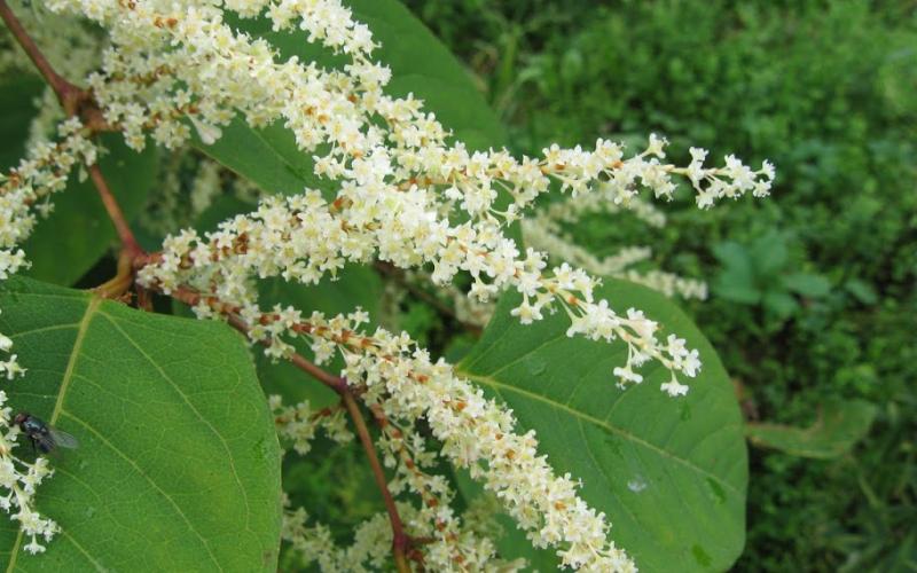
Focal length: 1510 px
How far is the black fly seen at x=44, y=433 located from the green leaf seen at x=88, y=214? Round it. 10 cm.
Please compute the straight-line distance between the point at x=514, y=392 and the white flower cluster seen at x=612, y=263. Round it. 13 cm.
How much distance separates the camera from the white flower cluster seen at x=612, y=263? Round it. 37 cm.
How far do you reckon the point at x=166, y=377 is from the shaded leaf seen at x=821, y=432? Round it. 27 cm.
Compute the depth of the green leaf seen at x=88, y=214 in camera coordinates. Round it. 31 cm.
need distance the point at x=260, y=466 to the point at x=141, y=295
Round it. 4 cm.
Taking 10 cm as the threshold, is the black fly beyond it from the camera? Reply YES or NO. YES.
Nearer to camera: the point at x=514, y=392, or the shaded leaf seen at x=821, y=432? The point at x=514, y=392.
